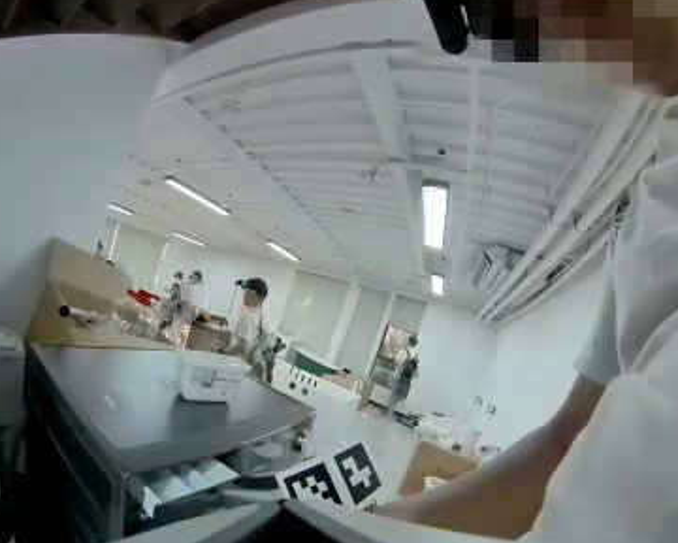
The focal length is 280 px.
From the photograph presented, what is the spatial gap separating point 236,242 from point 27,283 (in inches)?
160.78

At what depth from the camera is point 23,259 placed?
0.882 m

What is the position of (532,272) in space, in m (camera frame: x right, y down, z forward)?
(1.892, -0.079, 2.702)

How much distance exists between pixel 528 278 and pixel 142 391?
10.945 ft

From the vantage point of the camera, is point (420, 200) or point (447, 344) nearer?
point (420, 200)

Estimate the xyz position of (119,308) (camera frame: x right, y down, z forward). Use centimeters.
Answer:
(-85.5, 10.0, 91.2)

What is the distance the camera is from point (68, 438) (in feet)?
0.847

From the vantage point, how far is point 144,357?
62.6 centimetres

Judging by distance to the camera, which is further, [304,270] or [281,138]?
[304,270]

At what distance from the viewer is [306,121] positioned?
2378 mm

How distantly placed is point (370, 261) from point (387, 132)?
10.980ft

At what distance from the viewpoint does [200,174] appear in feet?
12.170

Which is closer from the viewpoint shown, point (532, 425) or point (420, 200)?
point (532, 425)

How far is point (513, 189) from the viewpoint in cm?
225.1

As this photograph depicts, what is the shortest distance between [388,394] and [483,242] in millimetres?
2778

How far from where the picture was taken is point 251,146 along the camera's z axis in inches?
115.50

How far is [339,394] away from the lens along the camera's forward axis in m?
3.233

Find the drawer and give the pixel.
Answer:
(187, 481)
